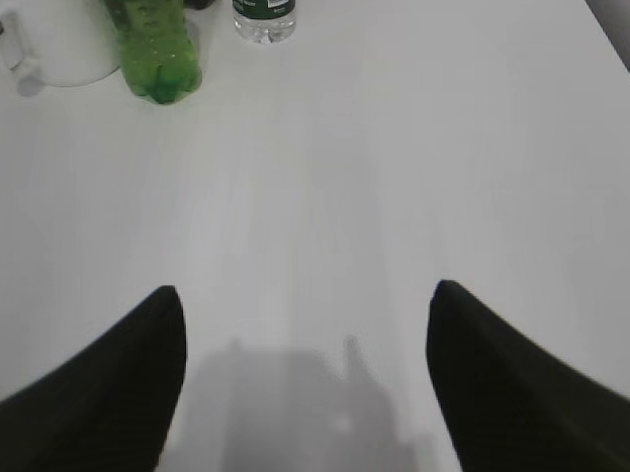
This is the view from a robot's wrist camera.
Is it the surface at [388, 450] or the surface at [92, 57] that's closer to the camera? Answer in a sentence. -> Pretty sure it's the surface at [388, 450].
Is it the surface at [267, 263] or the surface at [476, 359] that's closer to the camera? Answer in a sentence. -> Pretty sure it's the surface at [476, 359].
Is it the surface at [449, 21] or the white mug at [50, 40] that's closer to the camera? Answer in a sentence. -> Pretty sure it's the white mug at [50, 40].
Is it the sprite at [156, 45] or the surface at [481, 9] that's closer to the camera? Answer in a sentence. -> Pretty sure it's the sprite at [156, 45].
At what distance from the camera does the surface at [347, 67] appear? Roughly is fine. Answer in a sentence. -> It's 41cm away.
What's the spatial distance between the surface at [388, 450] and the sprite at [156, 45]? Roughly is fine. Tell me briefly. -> Straight line: 31cm.
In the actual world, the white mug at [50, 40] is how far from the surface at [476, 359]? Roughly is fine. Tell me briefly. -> Looks like 40cm.
